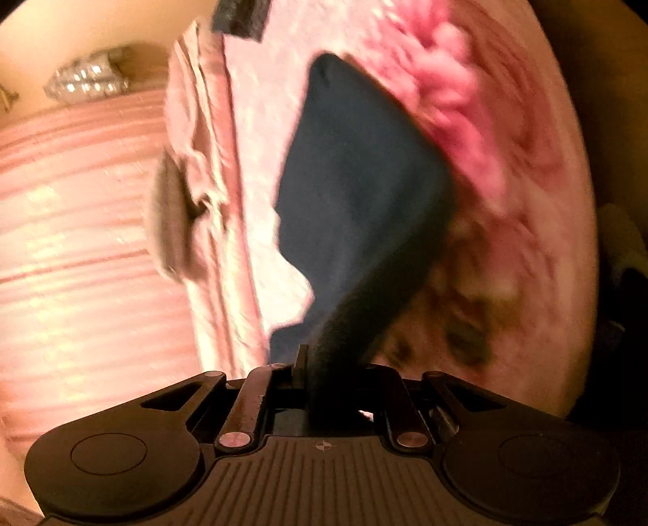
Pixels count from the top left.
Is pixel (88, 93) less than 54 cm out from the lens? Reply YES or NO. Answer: NO
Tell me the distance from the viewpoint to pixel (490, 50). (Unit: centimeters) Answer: 18.6 cm
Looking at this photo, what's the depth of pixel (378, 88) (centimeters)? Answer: 27.8 cm
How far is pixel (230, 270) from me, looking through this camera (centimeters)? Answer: 85.7 cm
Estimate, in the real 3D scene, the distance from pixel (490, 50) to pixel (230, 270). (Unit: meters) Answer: 0.814 m
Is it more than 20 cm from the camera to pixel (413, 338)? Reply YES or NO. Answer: YES
